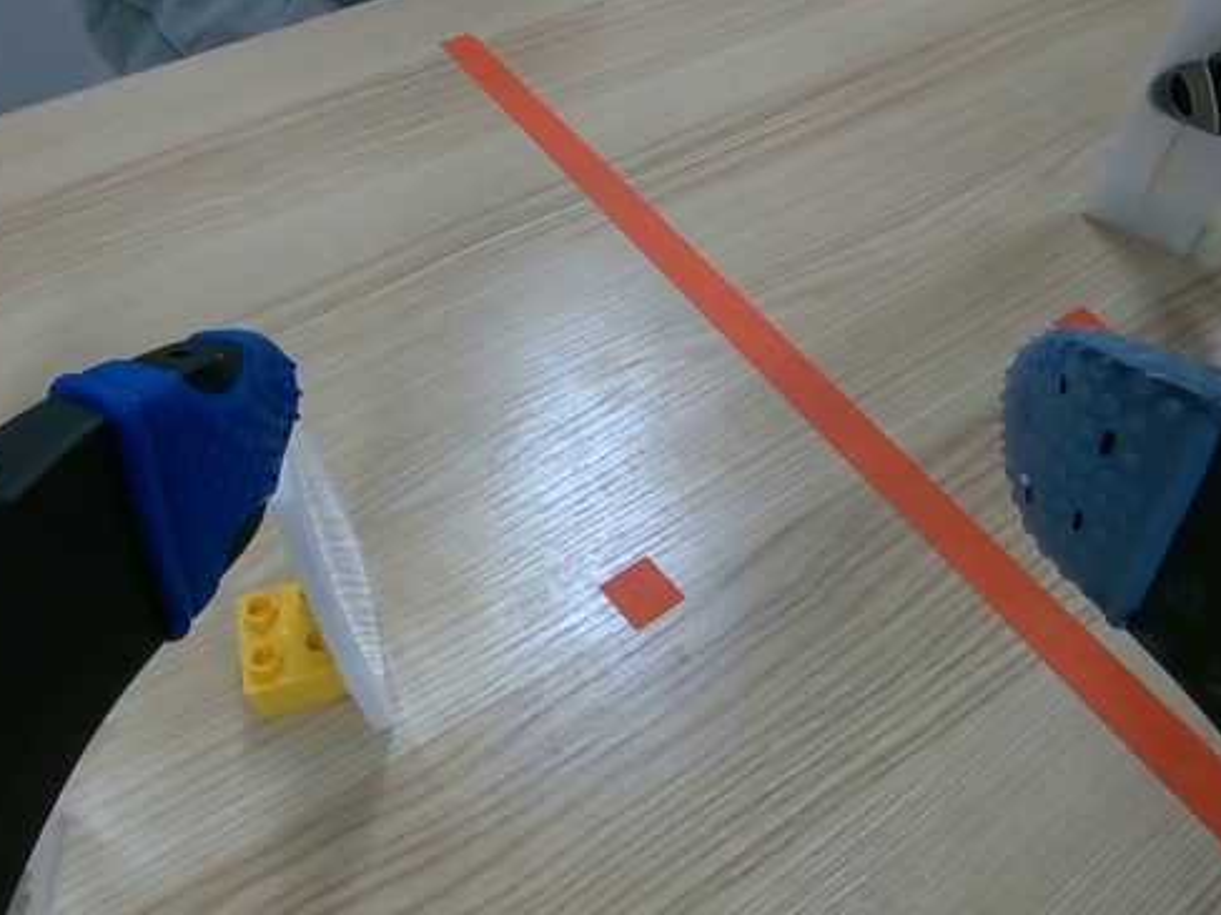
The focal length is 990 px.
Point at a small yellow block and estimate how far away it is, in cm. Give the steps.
Position in the image: (289, 670)
Endpoints: (266, 593), (300, 709)
Size in the image = √((300 − 266)² + (709 − 593)²) = 121 px
Real size ≈ 3.5 cm
Depth = focal length × real size ÷ size in the image = 990 × 3.5 ÷ 121 = 28.6 cm
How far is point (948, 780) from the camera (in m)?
0.279
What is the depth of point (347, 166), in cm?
46.5
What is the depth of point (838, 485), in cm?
34.6
